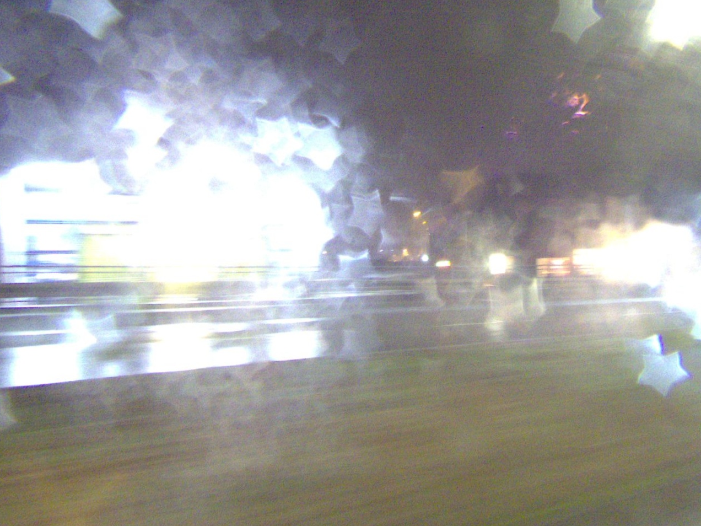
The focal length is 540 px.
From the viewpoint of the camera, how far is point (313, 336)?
10.2 metres

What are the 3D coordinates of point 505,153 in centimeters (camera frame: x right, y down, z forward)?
(199, -136, 683)

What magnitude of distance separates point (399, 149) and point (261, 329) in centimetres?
855

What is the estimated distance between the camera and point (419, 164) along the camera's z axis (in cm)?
1669

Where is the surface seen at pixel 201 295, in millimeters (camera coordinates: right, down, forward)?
(-4582, 968, 17375)

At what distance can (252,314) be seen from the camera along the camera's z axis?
13982 mm

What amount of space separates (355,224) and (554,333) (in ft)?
27.9

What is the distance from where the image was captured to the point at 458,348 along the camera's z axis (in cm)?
786

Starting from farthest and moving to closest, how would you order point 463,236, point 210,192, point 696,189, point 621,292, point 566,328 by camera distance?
point 463,236, point 210,192, point 621,292, point 566,328, point 696,189

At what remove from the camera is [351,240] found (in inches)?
659

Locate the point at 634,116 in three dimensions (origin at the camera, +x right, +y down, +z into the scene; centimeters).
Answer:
(300, -149, 549)

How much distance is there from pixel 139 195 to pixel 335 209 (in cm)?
1426

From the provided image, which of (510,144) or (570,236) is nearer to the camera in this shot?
(510,144)

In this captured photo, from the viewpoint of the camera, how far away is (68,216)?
2637cm

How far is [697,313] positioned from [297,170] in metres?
12.0

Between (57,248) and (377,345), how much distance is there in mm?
22895

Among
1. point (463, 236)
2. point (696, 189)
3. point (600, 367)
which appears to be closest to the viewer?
point (600, 367)

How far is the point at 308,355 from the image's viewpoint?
24.1 ft

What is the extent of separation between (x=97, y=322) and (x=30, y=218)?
17.0 meters

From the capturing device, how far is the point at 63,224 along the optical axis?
86.3ft

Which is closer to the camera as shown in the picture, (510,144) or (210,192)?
(510,144)

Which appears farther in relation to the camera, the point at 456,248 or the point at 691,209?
the point at 456,248

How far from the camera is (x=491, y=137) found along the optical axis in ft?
22.9
